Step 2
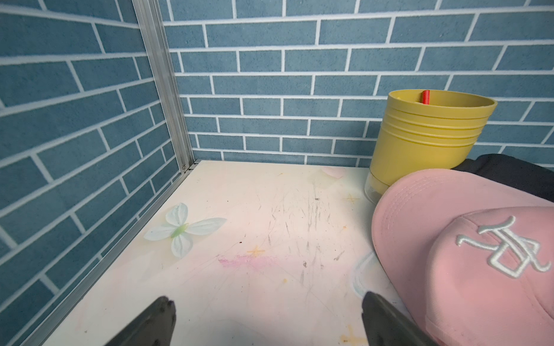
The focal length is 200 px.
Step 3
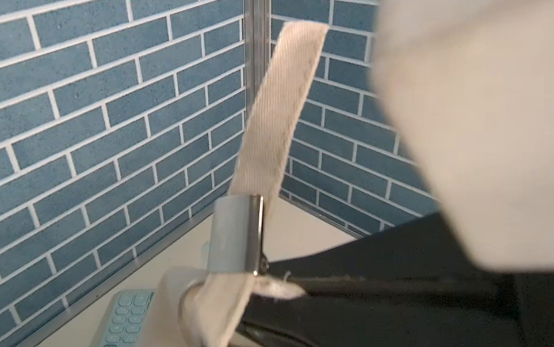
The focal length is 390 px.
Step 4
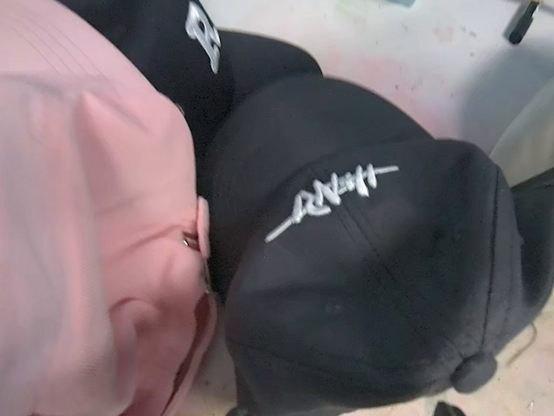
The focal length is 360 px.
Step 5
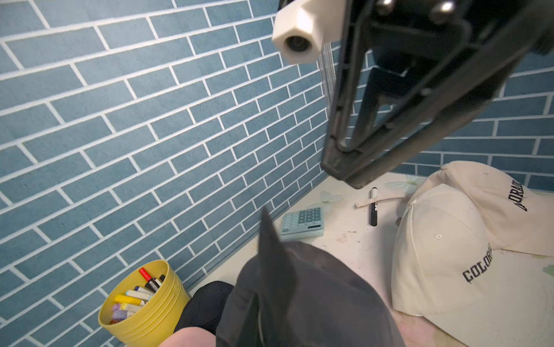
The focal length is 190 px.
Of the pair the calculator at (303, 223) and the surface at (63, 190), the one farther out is the calculator at (303, 223).
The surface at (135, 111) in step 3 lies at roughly 21.2 inches from the camera.
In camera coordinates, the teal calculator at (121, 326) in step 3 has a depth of 19.7 inches.
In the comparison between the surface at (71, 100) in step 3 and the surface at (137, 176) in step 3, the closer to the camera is the surface at (71, 100) in step 3.
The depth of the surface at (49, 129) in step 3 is 17.2 inches.
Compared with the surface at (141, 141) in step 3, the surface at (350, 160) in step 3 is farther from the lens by 4.4 inches.
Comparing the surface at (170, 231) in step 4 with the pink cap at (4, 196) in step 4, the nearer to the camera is the pink cap at (4, 196) in step 4.
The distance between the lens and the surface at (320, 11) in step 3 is 23.2 inches.
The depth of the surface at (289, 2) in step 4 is 14.4 inches.
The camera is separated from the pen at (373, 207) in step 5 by 20.2 inches.
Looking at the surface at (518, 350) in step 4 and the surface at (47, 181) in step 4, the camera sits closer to the surface at (47, 181) in step 4.
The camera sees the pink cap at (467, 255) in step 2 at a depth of 6.3 inches.
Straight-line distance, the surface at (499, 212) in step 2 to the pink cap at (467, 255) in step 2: 2.3 inches.
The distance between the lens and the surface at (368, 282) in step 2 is 9.2 inches.
